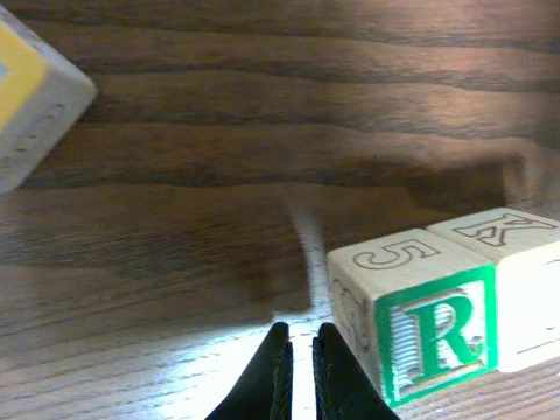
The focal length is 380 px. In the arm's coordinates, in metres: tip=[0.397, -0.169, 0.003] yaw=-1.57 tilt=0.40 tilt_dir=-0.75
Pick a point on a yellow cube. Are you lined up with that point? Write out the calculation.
Yellow cube: pixel (8, 95)
Spot straight below the gripper: (286, 326)
Gap right in the picture ≈ -0.048 m
Gap up in the picture ≈ 0.056 m
Picture right, in the arm's axes = (cos(yaw), sin(yaw)) = (cos(-1.57), sin(-1.57)) = (0.001, -1.000)
Picture up, in the arm's axes = (-sin(yaw), cos(yaw)) = (1.000, 0.001)
Move = gap right × picture right + gap up × picture up = -0.048 × (0.001, -1.000) + 0.056 × (1.000, 0.001) = (0.056, 0.048) m
Target = tip + move = (0.397, -0.169) + (0.056, 0.048) = (0.453, -0.121) m
Distance to move = √(0.056² + 0.048²) = 0.074 m
Lined up (within 0.02 m)? 0.074 ≥ 0.02, so no
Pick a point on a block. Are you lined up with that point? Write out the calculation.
Block: pixel (545, 251)
Spot straight below the gripper: (286, 326)
Gap right in the picture ≈ 0.053 m
Gap up in the picture ≈ 0.026 m
Picture right, in the arm's axes = (cos(yaw), sin(yaw)) = (cos(-1.57), sin(-1.57)) = (0.001, -1.000)
Picture up, in the arm's axes = (-sin(yaw), cos(yaw)) = (1.000, 0.001)
Move = gap right × picture right + gap up × picture up = 0.053 × (0.001, -1.000) + 0.026 × (1.000, 0.001) = (0.026, -0.053) m
Target = tip + move = (0.397, -0.169) + (0.026, -0.053) = (0.423, -0.222) m
Distance to move = √(0.026² + (-0.053)²) = 0.059 m
Lined up (within 0.02 m)? 0.059 ≥ 0.02, so no
